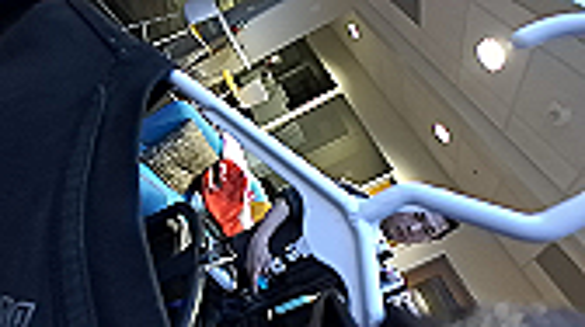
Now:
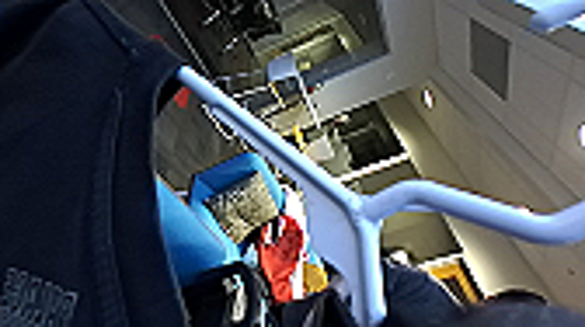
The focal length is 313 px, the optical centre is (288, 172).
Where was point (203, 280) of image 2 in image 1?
[148, 223]
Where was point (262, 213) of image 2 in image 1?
[201, 161]
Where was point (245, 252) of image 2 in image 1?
[190, 199]
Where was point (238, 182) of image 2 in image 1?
[171, 133]
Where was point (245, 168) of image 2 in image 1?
[176, 118]
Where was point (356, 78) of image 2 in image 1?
[281, 13]
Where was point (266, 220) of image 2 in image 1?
[206, 166]
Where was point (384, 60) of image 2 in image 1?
out of view
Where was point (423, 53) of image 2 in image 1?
out of view
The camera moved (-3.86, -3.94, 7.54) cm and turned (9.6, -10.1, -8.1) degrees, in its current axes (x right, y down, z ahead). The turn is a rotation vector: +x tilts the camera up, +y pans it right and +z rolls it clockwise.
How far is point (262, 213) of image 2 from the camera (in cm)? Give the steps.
In image 1: (201, 161)
Lens distortion: small
Corrected for the turn = (201, 161) rotated by (-9.6, 10.1, 8.1) degrees = (257, 205)
Shift in y = 205 − 213 = -8 px, too small to triangulate
Estimated depth ≈ 174.5 cm
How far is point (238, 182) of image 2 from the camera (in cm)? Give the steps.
In image 1: (171, 133)
Lens distortion: small
Corrected for the turn = (171, 133) rotated by (-9.6, 10.1, 8.1) degrees = (234, 175)
Shift in y = 175 − 182 = -7 px, too small to triangulate
Estimated depth ≈ 165.5 cm
